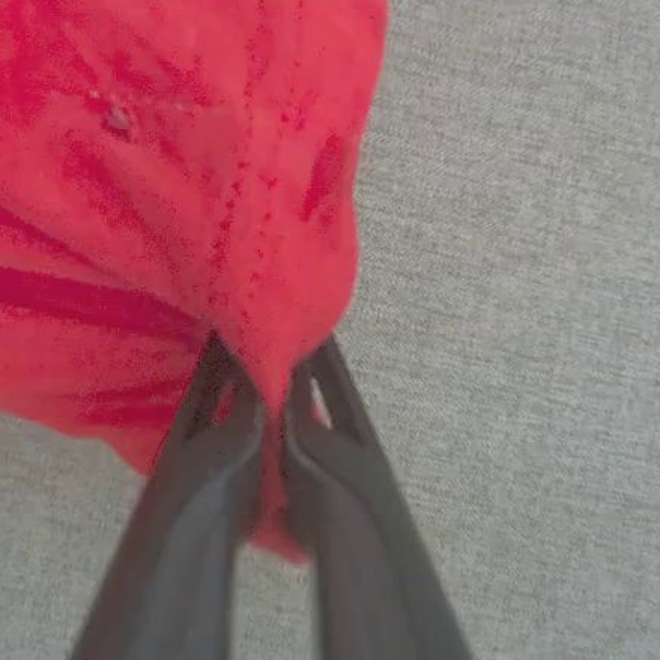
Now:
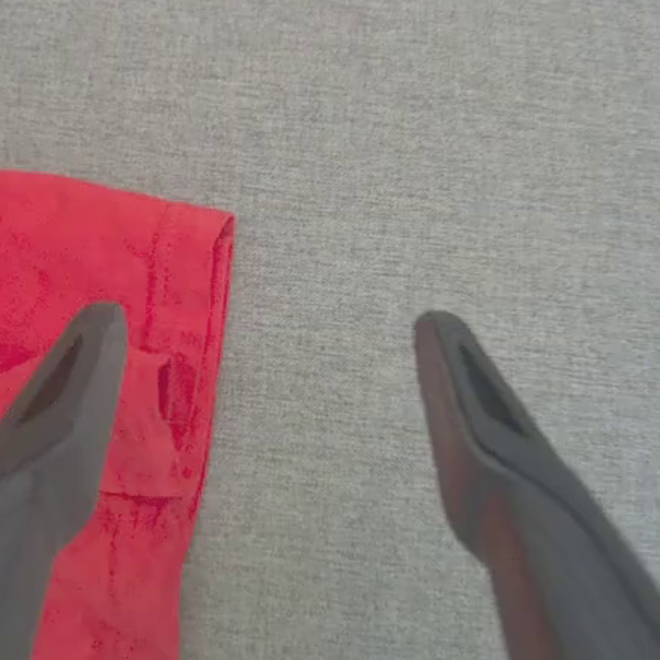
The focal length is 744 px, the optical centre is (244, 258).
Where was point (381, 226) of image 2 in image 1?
[526, 98]
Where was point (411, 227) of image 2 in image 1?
[563, 105]
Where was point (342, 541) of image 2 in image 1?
[426, 474]
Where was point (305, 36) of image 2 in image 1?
out of view
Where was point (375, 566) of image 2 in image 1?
[460, 504]
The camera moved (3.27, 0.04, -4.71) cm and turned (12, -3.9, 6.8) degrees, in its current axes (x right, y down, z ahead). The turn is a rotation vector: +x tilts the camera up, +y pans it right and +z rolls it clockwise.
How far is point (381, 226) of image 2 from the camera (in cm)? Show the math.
In image 1: (526, 98)
Lens distortion: small
Without the rotation = (526, 98) rotated by (-12, 3.9, -6.8) degrees = (565, 219)
Shift in x = 565 - 381 = 184 px
Pixels from centre = 565 - 244 = 321 px
Depth = (focal length * move right - pixels from centre * move ahead) / shift = (744 * 3.27 - 321 * (-4.71)) / 184 = (2432.88 - (-1511.91)) / 184 = 3944.79 / 184 = 21.4 cm
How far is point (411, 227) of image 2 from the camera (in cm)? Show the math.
In image 1: (563, 105)
Lens distortion: small
Without the rotation = (563, 105) rotated by (-12, 3.9, -6.8) degrees = (604, 221)
Shift in x = 604 - 411 = 193 px
Pixels from centre = 604 - 244 = 360 px
Depth = (focal length * move right - pixels from centre * move ahead) / shift = (744 * 3.27 - 360 * (-4.71)) / 193 = (2432.88 - (-1695.6)) / 193 = 4128.48 / 193 = 21.4 cm
